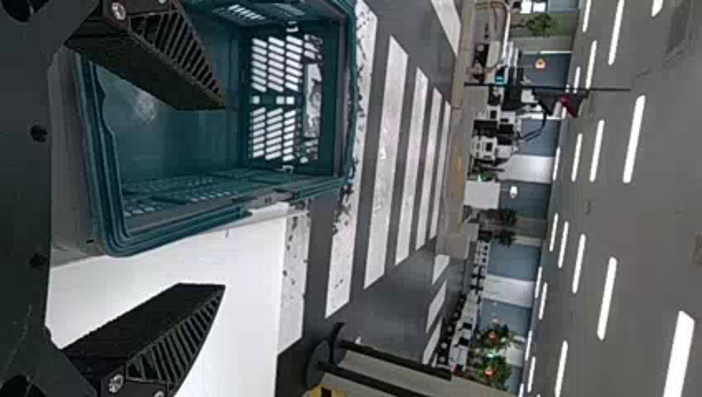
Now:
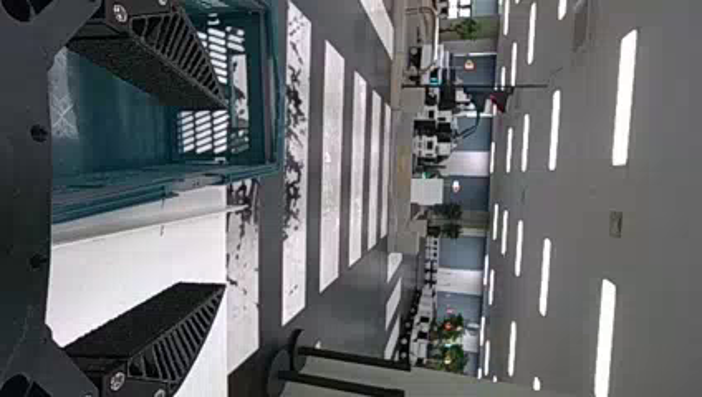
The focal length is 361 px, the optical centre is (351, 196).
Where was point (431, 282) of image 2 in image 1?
[477, 287]
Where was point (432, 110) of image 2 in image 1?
[495, 110]
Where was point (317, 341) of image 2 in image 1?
[357, 337]
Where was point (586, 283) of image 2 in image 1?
[659, 314]
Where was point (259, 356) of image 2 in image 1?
[301, 345]
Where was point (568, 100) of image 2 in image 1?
[654, 107]
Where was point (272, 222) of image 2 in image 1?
[324, 216]
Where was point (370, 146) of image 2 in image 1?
[426, 144]
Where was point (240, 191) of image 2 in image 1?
hidden
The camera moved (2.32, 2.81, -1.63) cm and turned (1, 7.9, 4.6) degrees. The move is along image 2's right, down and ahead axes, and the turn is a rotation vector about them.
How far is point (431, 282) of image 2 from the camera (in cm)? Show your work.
Same point in image 1: (477, 287)
Lens distortion: small
Without the rotation = (477, 287) rotated by (-1, -7.9, -4.6) degrees = (431, 282)
Shift in x = 431 - 431 = 0 px, too small to triangulate
Estimated depth ≈ 1508.5 cm
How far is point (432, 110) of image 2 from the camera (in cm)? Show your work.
Same point in image 1: (495, 110)
Lens distortion: small
Without the rotation = (495, 110) rotated by (-1, -7.9, -4.6) degrees = (433, 111)
Shift in x = 433 - 432 = 1 px, too small to triangulate
Estimated depth ≈ 891.4 cm
